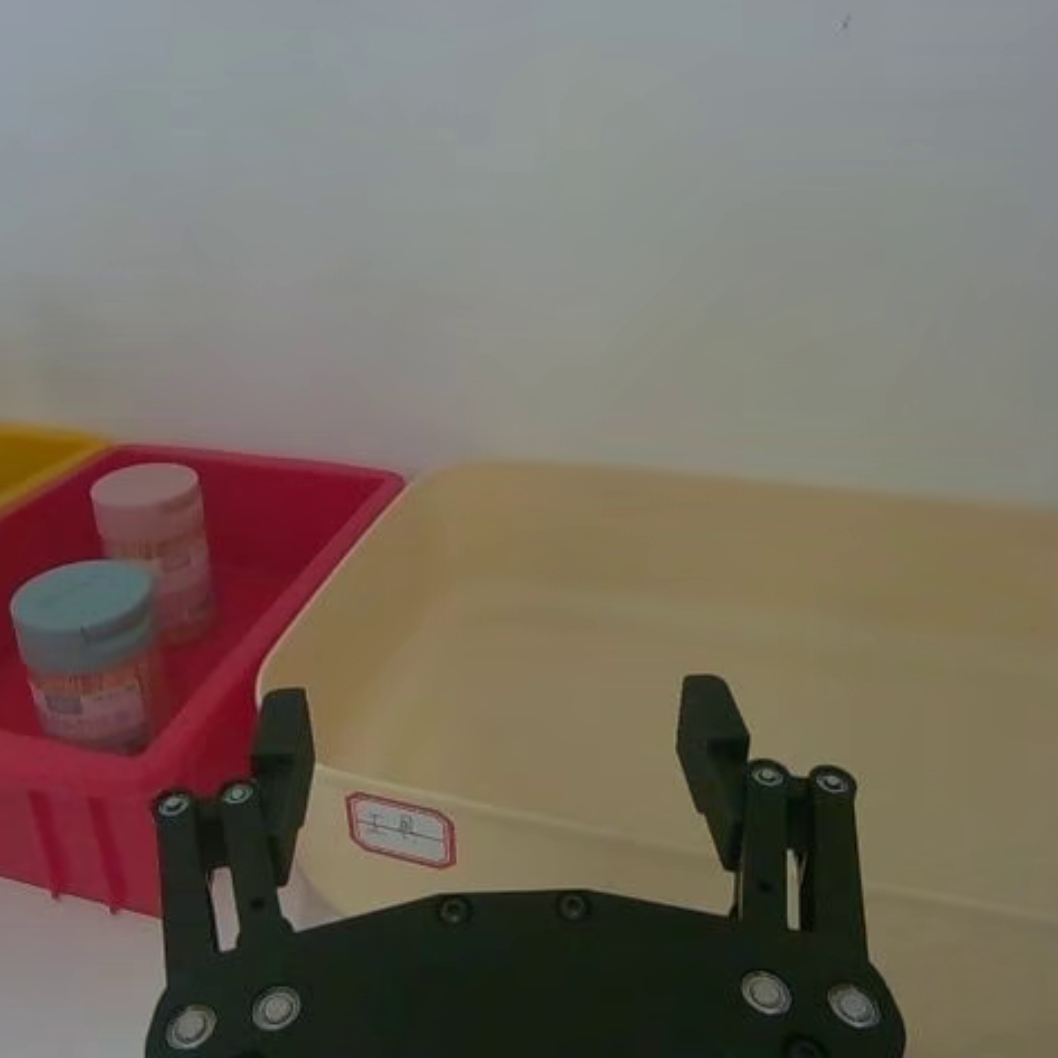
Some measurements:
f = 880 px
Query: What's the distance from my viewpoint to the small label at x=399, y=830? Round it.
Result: About 23 cm.
